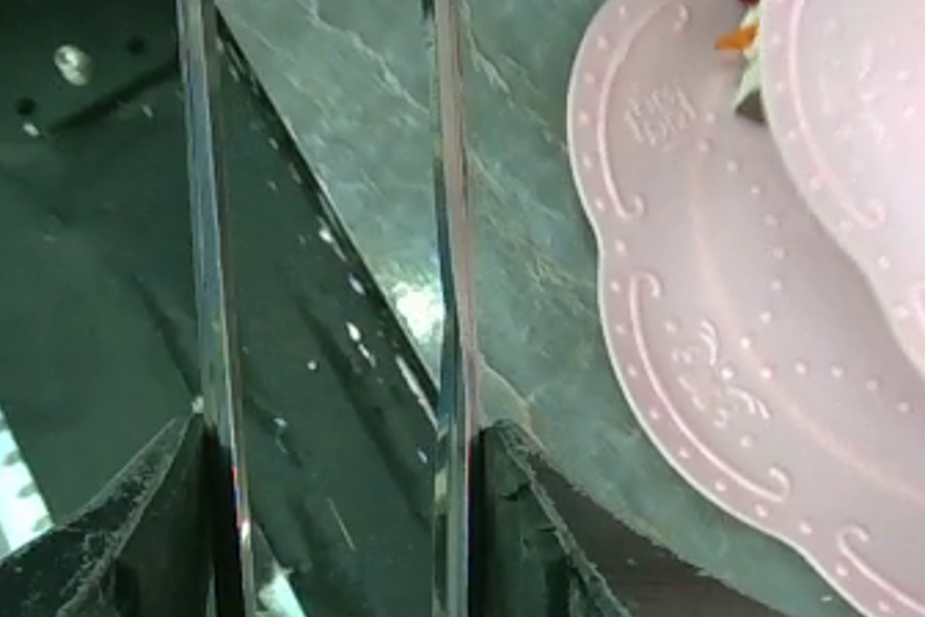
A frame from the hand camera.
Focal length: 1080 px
What's the horizontal offset of the pink tray at (763, 370) from the tool tip in this view (cm)? Format: JSON Count right as positive.
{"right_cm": 11.6}
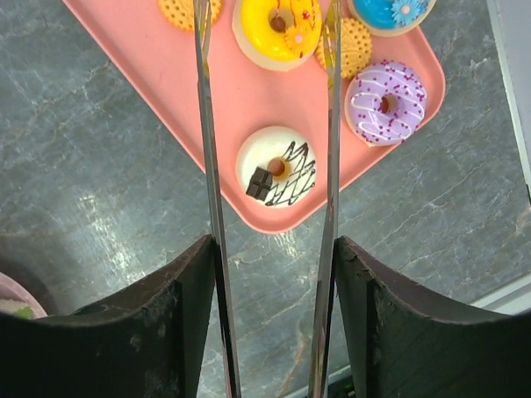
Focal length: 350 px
What's the horizontal offset of the yellow glaze at (290, 46) from the tool tip in this view (cm)? Format: JSON Use signs: + is right.
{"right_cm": 1.2}
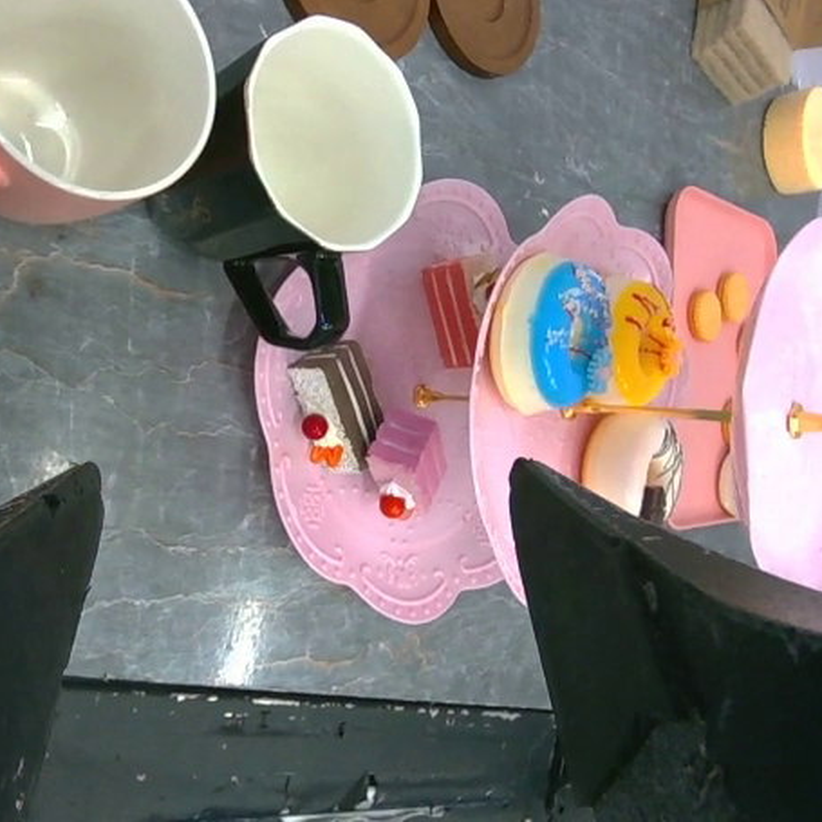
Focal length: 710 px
What's the horizontal offset of the pink tray at (407, 568) from the tool tip in this view (cm)? Format: JSON Count right as positive.
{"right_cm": 6.0}
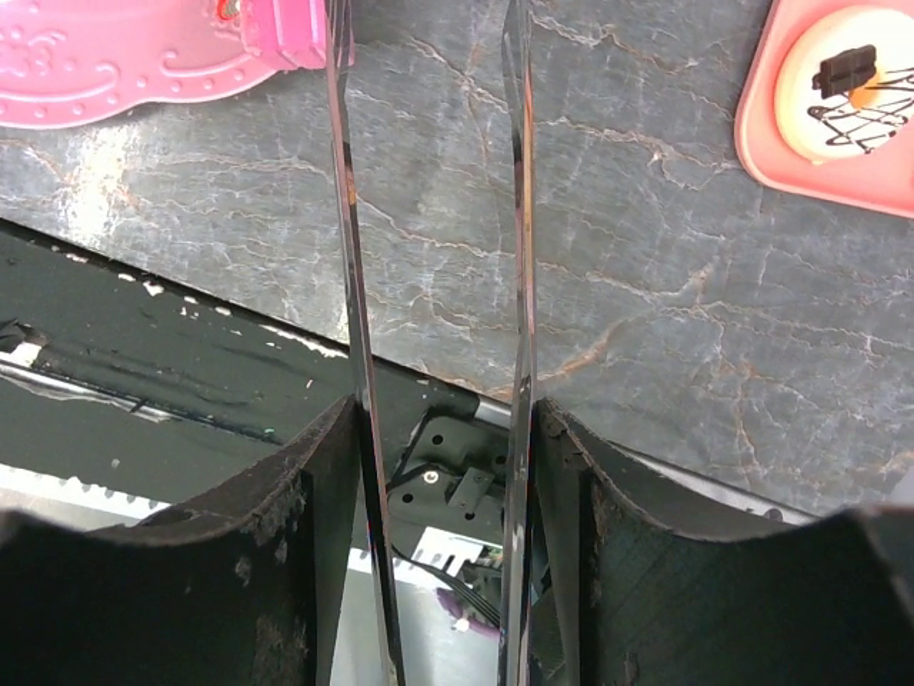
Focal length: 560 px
What's the horizontal offset of the white chocolate donut at (846, 79) from the tool tip in this view (cm)? Format: JSON Count right as positive.
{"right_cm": 18.0}
